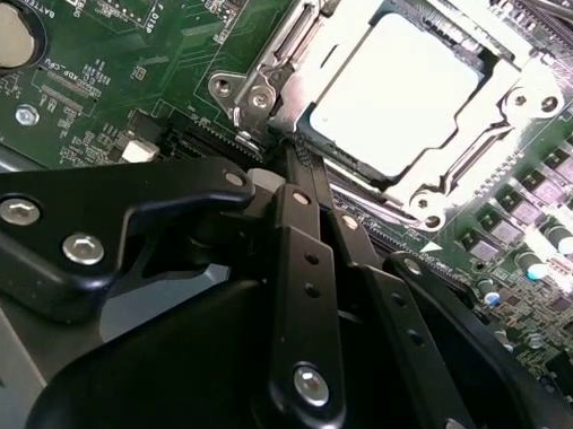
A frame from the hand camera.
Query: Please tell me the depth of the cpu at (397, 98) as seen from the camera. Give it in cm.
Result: 14.3
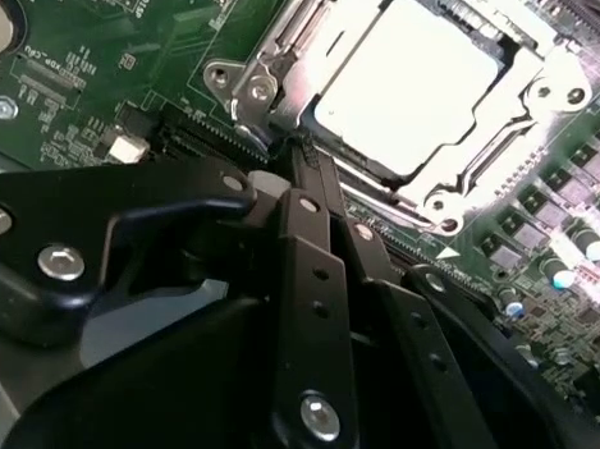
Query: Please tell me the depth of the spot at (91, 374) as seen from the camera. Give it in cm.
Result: 6.5
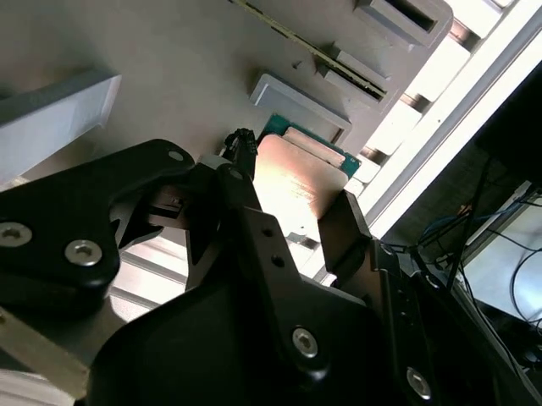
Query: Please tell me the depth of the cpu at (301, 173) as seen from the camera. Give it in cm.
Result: 14.8
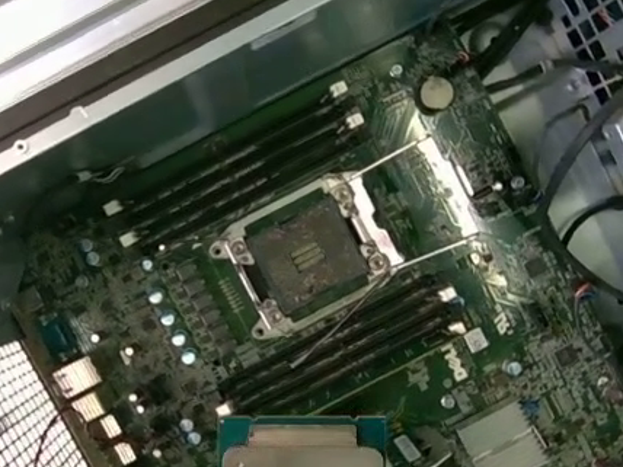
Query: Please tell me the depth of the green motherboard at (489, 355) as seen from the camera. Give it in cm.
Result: 36.1
